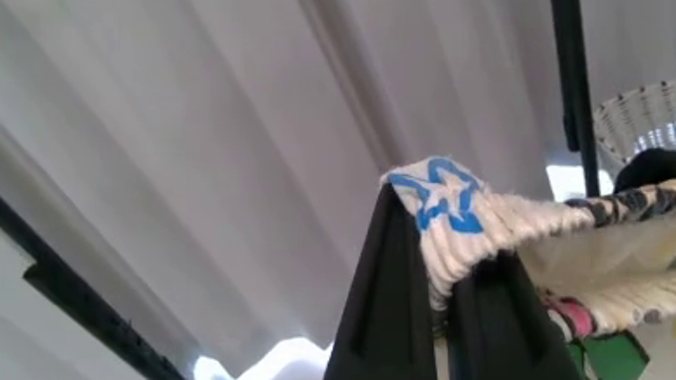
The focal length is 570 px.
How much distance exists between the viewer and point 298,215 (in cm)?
118.3

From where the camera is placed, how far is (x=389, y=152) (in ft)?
3.941

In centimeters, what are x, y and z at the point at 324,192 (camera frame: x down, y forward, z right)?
(0.7, 117.7, -2.5)

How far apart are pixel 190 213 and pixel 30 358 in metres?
0.430

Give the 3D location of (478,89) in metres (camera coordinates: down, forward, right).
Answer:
(-0.207, 1.172, 0.292)

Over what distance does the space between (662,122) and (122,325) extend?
90.7 centimetres

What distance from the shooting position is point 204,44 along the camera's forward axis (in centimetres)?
96.5

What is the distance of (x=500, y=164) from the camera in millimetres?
1282

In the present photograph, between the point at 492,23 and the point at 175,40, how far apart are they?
59.4cm

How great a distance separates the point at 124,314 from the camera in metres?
1.191

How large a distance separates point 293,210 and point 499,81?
19.82 inches

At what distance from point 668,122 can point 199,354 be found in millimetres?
1078

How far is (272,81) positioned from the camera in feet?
3.379

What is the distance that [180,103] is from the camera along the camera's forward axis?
99.8cm

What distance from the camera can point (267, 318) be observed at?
1.304 metres

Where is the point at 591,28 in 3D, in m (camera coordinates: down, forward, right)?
(-0.344, 1.187, 0.542)

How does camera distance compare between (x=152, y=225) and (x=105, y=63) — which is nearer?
(x=105, y=63)

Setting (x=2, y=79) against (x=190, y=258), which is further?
(x=190, y=258)

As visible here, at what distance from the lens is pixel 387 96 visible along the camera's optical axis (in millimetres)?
1117

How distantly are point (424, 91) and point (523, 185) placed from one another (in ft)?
1.229

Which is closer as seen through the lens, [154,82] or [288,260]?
[154,82]
